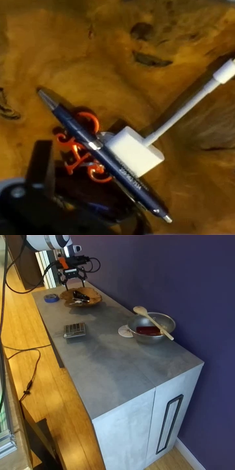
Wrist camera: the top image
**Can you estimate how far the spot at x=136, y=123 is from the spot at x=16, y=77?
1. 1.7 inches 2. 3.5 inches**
2

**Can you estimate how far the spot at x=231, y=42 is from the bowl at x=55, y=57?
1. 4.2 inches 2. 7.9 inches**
1

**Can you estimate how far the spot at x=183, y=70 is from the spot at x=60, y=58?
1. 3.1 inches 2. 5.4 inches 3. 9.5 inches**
1

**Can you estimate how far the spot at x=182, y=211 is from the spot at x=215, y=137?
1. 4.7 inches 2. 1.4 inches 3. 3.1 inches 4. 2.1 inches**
3

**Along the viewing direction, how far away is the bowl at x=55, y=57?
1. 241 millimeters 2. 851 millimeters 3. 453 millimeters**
1

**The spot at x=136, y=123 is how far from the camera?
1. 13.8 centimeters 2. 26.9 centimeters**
2

